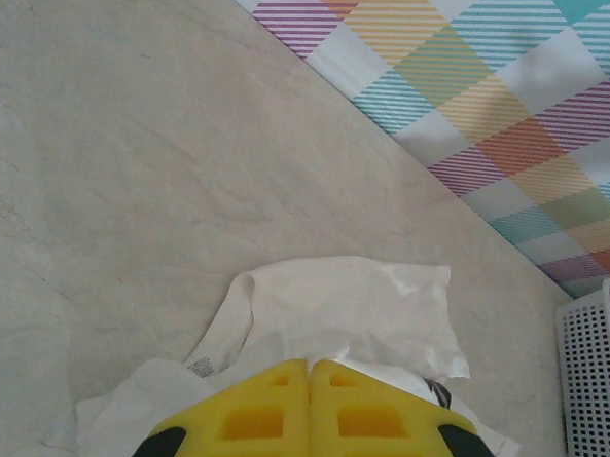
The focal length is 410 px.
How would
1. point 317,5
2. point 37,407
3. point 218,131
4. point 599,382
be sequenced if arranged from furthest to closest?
point 599,382
point 317,5
point 218,131
point 37,407

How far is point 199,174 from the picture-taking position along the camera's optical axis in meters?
0.40

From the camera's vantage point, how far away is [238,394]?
7.3 centimetres

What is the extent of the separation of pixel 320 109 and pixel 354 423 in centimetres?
50.0

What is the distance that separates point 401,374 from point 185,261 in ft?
0.83

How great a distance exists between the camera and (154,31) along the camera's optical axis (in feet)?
1.37

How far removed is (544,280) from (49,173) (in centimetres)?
81.5

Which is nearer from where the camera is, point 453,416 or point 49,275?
point 453,416

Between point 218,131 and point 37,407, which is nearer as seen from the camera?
point 37,407

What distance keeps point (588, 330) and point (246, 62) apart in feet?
2.27

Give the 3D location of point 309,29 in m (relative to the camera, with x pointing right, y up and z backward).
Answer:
(0.005, 0.250, -0.504)

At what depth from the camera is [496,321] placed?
634 millimetres

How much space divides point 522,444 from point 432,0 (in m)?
0.62

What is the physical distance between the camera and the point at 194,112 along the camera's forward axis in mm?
420

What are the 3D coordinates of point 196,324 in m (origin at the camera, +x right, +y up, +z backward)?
(-0.096, -0.085, -0.360)

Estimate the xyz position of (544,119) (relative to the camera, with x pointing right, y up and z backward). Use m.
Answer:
(0.314, 0.143, -0.523)

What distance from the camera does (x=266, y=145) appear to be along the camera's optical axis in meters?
0.46

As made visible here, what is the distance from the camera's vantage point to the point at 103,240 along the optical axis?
0.33 m

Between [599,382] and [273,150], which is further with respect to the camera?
[599,382]

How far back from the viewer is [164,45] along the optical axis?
420 mm

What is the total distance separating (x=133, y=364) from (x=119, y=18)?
33.0 centimetres

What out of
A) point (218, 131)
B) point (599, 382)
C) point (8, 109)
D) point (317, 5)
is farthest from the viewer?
point (599, 382)

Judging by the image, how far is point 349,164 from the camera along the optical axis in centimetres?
53.5
